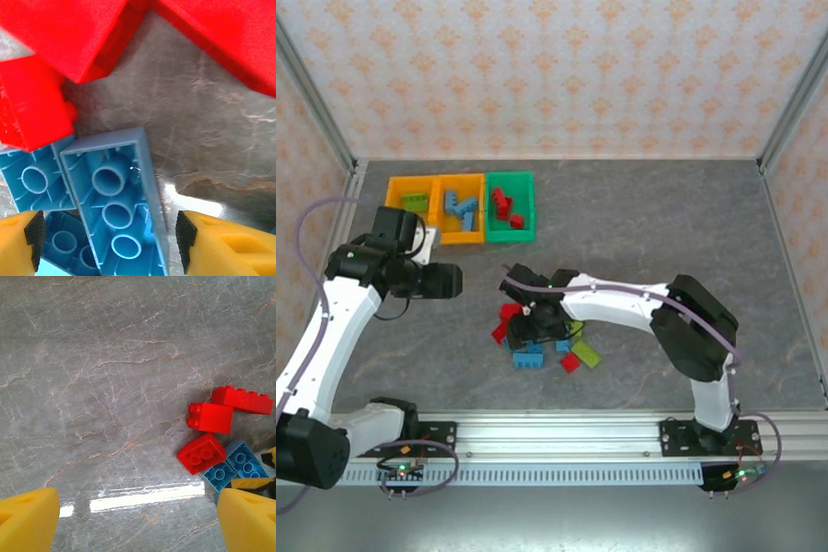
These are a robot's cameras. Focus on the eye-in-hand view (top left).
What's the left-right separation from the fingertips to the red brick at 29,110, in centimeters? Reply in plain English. Compared with the fingertips, the red brick at 29,110 sits off to the side by 2.8 centimeters to the left.
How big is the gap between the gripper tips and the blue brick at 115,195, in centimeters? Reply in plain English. The Euclidean distance from the gripper fingertips to the blue brick at 115,195 is 1.1 centimeters.
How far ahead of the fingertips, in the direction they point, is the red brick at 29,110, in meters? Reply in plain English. The fingertips would draw even with the red brick at 29,110 after a forward move of 0.005 meters.
